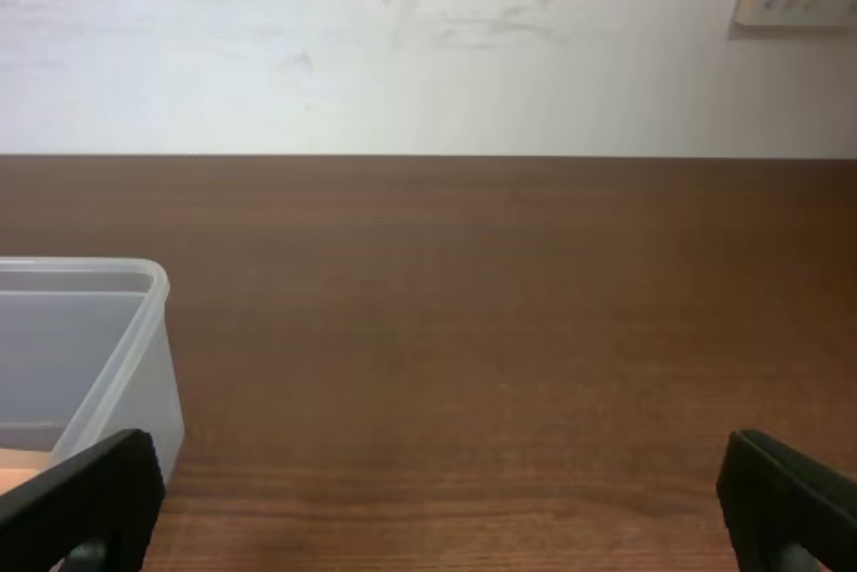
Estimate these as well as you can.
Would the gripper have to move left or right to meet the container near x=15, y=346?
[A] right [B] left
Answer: B
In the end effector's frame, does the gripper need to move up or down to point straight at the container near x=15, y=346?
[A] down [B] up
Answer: A
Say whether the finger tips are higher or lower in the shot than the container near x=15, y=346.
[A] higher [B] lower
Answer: B
